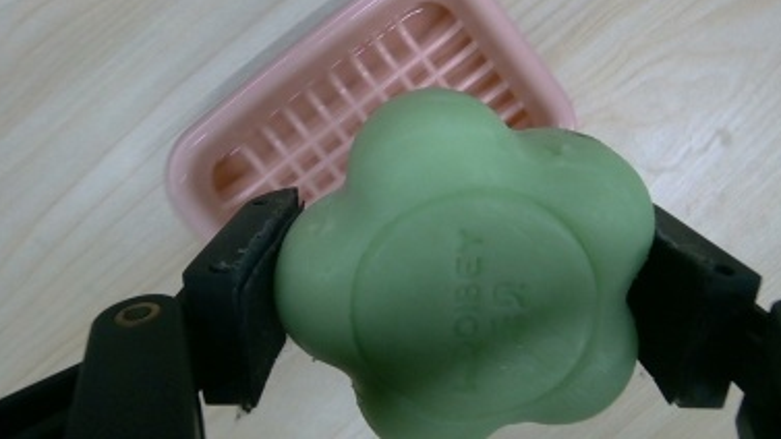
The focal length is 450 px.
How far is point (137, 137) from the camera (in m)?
0.17
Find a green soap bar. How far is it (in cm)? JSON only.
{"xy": [458, 266], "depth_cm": 6.7}
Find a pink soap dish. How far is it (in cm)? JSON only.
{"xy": [423, 32], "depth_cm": 16.6}
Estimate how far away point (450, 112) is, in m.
0.07
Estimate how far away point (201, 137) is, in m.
0.14
